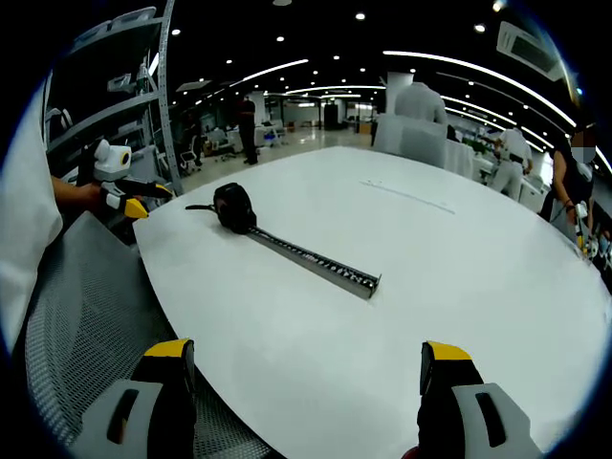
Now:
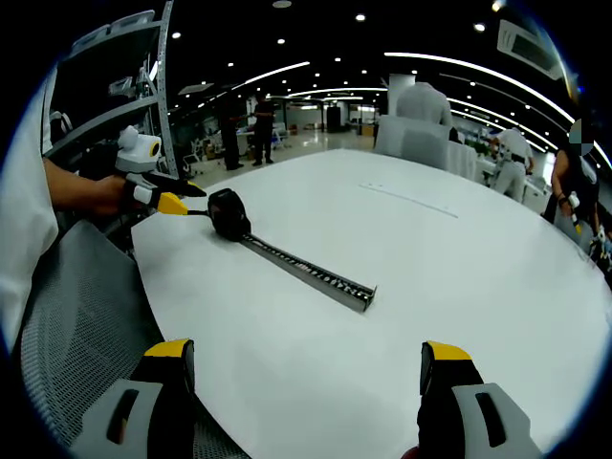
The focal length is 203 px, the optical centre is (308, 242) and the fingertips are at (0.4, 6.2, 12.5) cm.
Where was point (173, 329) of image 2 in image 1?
[182, 320]
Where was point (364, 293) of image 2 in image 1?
[369, 281]
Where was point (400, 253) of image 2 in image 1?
[401, 246]
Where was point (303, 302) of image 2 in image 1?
[311, 290]
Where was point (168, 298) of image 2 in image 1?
[175, 290]
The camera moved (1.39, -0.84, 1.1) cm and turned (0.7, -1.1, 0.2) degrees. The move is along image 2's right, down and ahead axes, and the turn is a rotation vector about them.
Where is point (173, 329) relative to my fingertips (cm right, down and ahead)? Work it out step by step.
Match in image 1: (182, 320)
Lens distortion: too large to triangulate
Depth ≈ 18.9 cm
Right of the camera ≈ -16.3 cm
Down from the camera ≈ 10.5 cm
From the fingertips = (right, down, depth) - fingertips = (-16.3, 10.5, 18.9) - (0.4, 6.2, 12.5) = (-16.7, 4.3, 6.4) cm
Between the fingers? no
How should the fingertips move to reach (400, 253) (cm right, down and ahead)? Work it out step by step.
Match in image 1: (401, 246)
Lens distortion: small
Without the rotation = (401, 246) rotated by (-0.7, 1.1, -0.2) degrees = (406, 248)
Parallax in x = 406 - 400 = 6 px, too small to triangulate
Depth ≈ 28.2 cm
Right of the camera ≈ 13.7 cm
Down from the camera ≈ 1.7 cm
From the fingertips = (right, down, depth) - fingertips = (13.7, 1.7, 28.2) - (0.4, 6.2, 12.5) = (13.3, -4.5, 15.7) cm
Between the fingers? no
